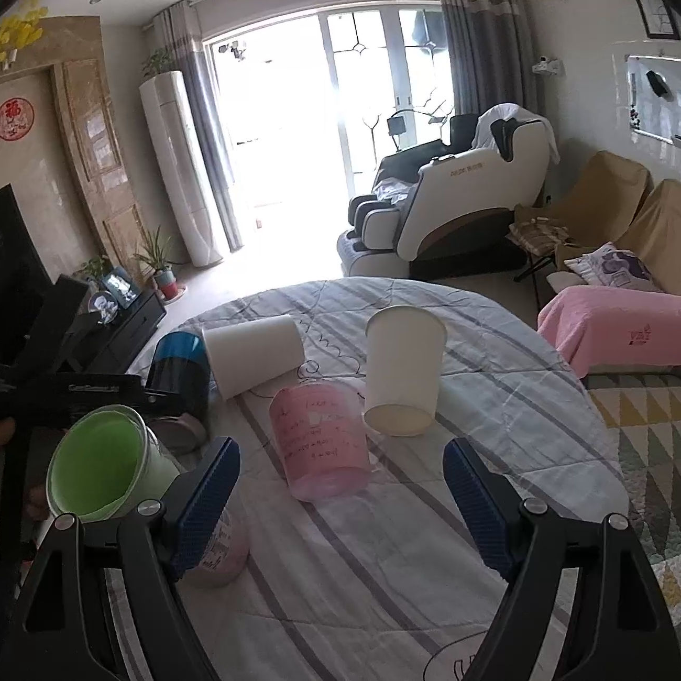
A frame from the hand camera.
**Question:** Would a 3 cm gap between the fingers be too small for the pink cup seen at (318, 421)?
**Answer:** Yes.

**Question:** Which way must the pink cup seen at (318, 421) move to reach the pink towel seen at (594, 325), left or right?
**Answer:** Right.

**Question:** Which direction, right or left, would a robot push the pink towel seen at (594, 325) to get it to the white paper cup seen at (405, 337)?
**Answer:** Left.

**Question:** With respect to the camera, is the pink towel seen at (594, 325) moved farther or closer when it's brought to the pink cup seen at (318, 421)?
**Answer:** Closer.

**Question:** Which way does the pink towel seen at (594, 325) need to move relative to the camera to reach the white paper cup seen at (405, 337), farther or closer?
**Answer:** Closer.

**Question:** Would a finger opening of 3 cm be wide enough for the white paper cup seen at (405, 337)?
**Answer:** No.

